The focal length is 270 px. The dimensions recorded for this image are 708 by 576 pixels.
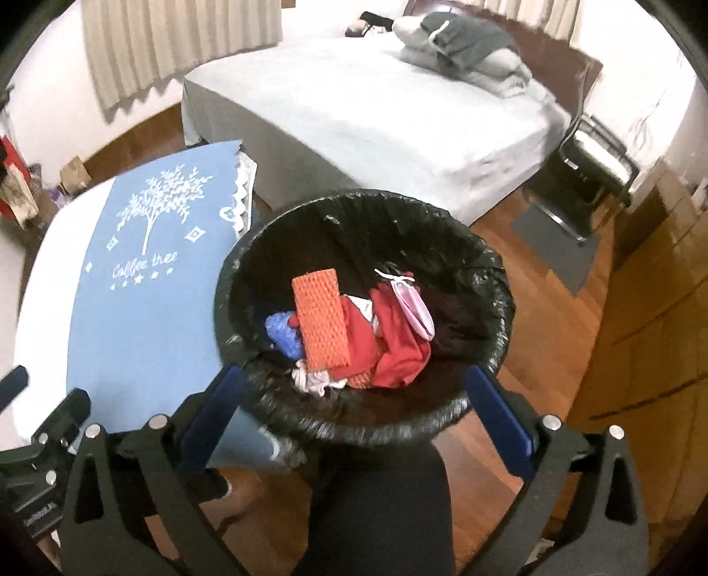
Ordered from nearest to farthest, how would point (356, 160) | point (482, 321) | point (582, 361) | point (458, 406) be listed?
point (458, 406), point (482, 321), point (356, 160), point (582, 361)

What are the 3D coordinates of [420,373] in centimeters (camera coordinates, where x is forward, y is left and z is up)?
(32.5, -8.2, -10.4)

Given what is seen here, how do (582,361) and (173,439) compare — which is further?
(582,361)

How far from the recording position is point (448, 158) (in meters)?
0.559

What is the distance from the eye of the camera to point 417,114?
0.666 metres

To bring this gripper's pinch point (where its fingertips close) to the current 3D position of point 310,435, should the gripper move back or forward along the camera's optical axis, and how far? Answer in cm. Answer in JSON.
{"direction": "forward", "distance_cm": 7.6}

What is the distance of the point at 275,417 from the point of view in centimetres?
20.9

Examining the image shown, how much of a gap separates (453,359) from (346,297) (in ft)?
0.566

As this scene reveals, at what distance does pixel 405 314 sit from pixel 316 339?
12.2 centimetres

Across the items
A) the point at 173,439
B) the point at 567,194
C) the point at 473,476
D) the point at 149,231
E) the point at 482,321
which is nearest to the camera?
the point at 173,439

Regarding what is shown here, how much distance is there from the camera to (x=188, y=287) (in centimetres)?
30.2

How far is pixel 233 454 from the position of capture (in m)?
0.226

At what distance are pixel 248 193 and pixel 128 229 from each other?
24.0 cm

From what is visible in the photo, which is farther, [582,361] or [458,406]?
[582,361]

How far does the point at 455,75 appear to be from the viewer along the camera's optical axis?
1.008 m

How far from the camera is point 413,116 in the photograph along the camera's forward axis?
0.655 m

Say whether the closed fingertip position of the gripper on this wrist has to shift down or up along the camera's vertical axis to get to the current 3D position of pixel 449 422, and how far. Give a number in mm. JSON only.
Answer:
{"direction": "down", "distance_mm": 84}

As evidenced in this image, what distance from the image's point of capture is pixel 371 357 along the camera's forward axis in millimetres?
368

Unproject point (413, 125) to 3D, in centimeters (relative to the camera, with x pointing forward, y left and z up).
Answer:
(62.0, -15.6, 44.4)

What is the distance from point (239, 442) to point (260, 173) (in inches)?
36.63

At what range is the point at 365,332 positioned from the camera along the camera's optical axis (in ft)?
1.217

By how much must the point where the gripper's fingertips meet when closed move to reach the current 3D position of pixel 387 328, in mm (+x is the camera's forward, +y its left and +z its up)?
(242, -44, -15)

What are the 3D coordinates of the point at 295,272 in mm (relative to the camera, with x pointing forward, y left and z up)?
(385, 86, 27)

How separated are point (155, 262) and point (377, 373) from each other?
1.174ft

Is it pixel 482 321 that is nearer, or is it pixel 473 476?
pixel 482 321

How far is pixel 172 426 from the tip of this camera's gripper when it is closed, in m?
0.088

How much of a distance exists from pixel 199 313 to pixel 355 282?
0.806 feet
